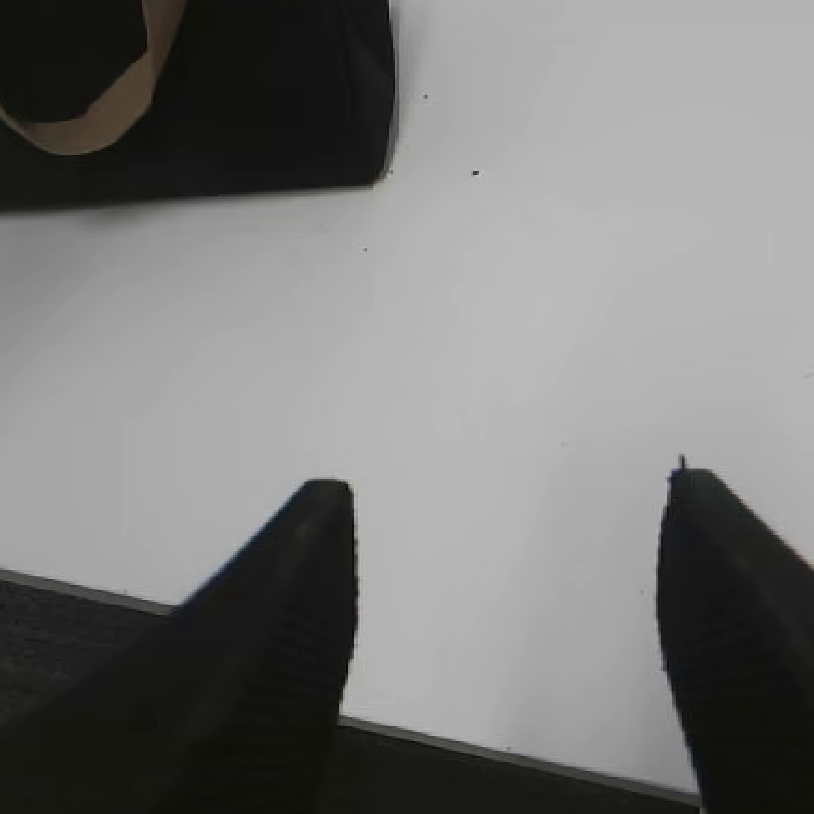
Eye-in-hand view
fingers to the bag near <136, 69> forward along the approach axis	33.6 cm
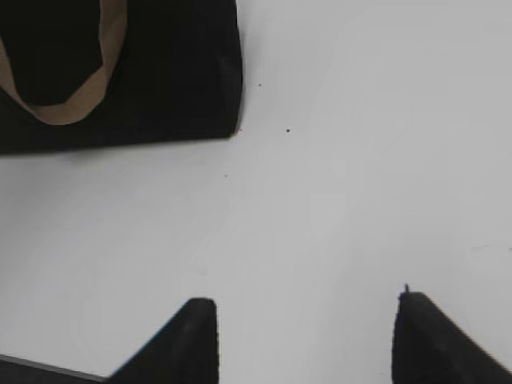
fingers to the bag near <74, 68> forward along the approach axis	34.1 cm
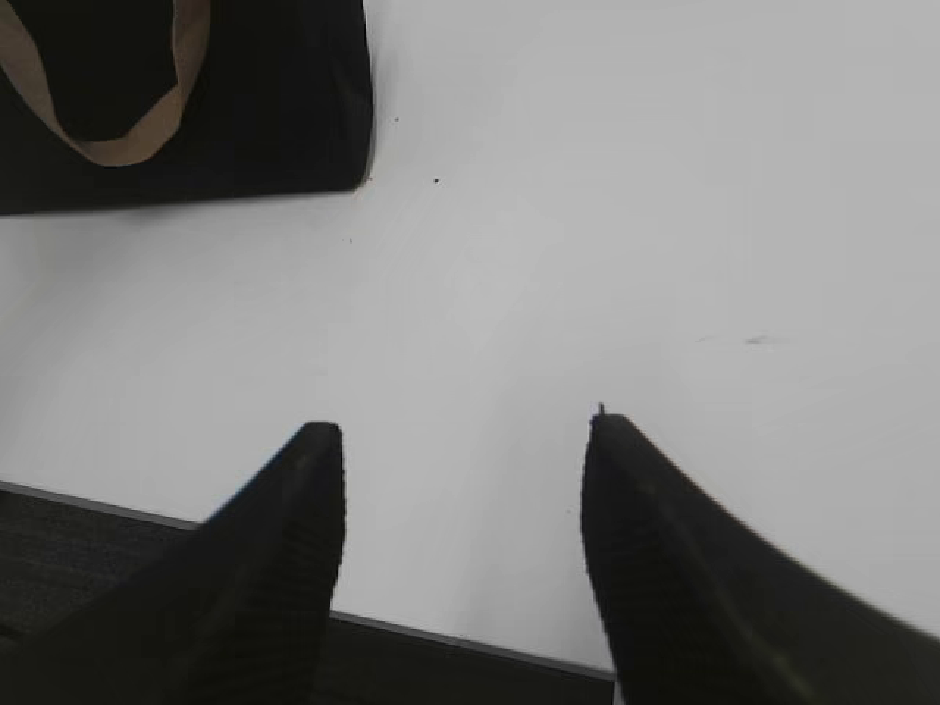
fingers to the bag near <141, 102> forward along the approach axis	33.9 cm
